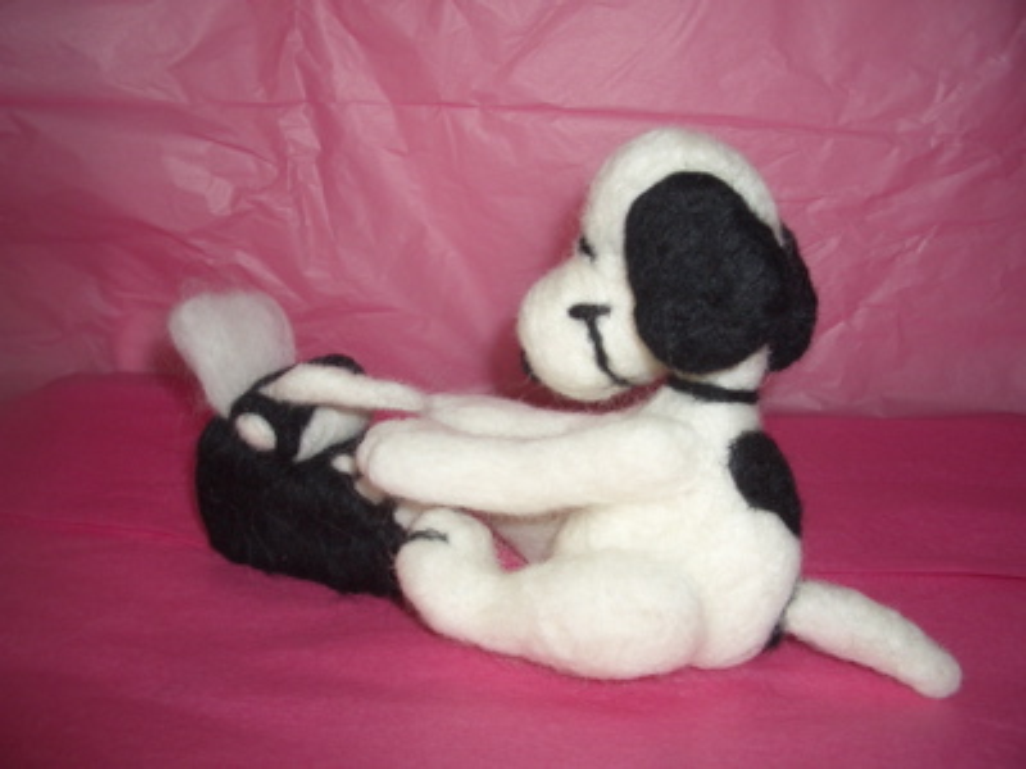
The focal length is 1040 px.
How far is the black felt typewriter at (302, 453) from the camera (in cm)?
39.9
